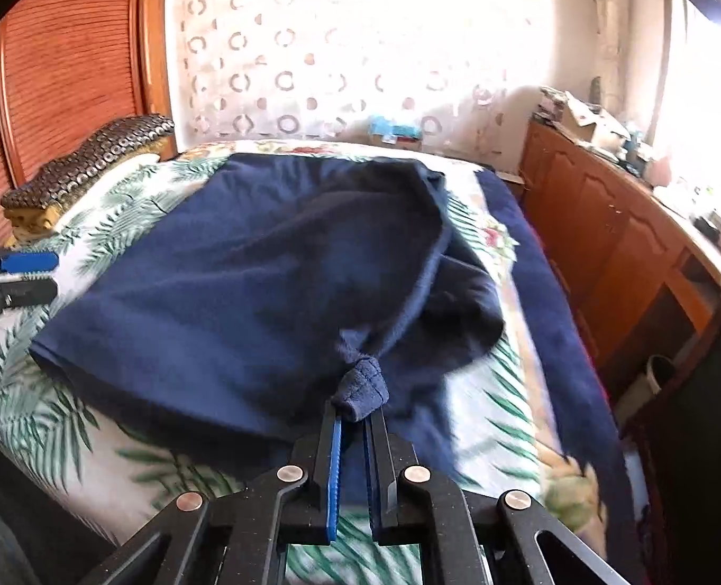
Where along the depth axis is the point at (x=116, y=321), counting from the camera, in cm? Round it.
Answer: That's 14cm.
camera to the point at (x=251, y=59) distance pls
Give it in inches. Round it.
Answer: About 63in from the camera.
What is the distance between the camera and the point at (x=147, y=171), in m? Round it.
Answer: It's roughly 0.40m from the lens.
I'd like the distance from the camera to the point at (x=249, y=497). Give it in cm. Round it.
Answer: The point at (x=249, y=497) sits about 6cm away.
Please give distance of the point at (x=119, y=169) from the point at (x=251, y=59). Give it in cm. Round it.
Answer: Best guess: 180cm.
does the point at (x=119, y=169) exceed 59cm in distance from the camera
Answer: No.
